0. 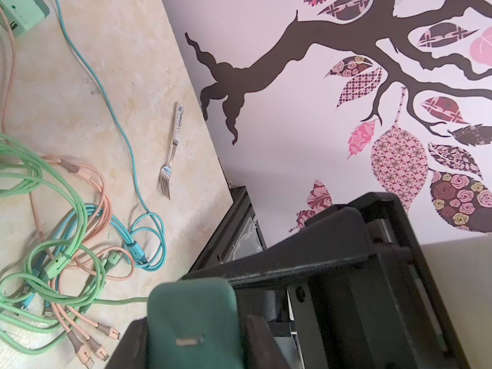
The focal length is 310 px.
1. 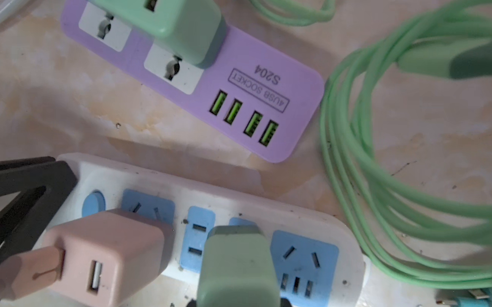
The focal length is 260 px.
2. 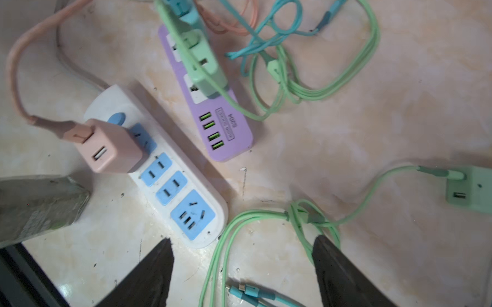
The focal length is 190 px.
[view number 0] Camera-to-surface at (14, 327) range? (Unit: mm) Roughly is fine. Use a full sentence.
Relative to the camera, the surface at (14, 327) sits at a depth of 255 mm.

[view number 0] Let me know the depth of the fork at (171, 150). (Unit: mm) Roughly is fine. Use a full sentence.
The image puts the fork at (171, 150) at a depth of 513 mm.

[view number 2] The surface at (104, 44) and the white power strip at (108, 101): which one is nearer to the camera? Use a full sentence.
Between the surface at (104, 44) and the white power strip at (108, 101), the lens is nearest to the white power strip at (108, 101).

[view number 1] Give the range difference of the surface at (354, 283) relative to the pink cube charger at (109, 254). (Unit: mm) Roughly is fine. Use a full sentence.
Relative to the camera, the surface at (354, 283) is deeper than the pink cube charger at (109, 254) by 29 mm.

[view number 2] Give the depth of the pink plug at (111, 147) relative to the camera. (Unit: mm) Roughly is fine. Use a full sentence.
Relative to the camera, the pink plug at (111, 147) sits at a depth of 147 mm.

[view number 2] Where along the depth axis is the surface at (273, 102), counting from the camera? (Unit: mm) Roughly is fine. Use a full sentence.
The distance between the lens and the surface at (273, 102) is 220 mm.

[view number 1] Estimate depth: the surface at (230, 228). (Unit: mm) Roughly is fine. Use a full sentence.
From the look of it, the surface at (230, 228) is 121 mm from the camera.

